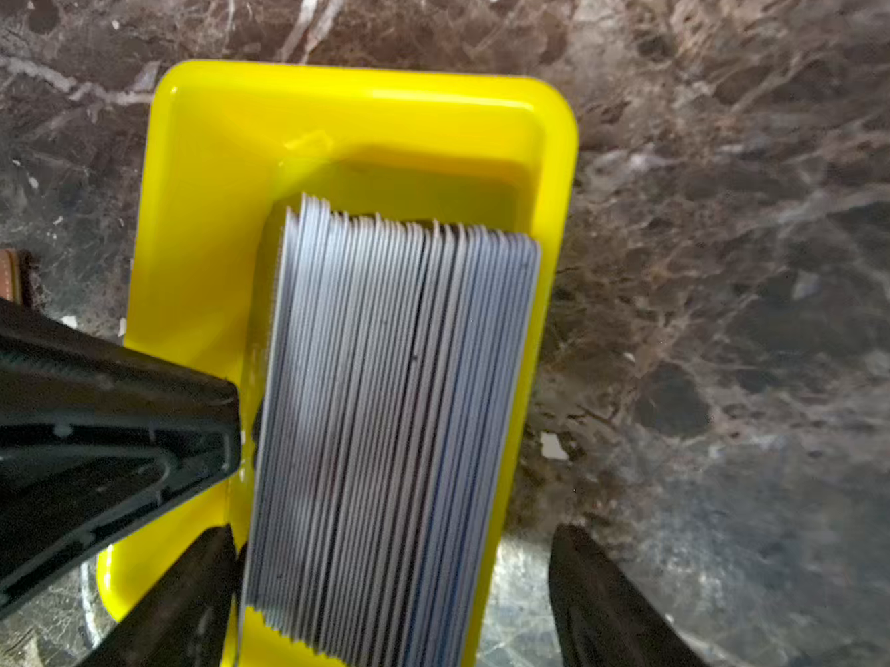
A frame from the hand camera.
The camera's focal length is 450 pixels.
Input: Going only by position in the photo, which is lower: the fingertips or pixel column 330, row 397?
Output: the fingertips
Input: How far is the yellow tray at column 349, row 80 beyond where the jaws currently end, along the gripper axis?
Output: 39 mm
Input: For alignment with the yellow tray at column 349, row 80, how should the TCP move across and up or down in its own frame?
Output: left 7 mm, up 83 mm
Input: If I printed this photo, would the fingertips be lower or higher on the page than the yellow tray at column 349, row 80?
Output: lower
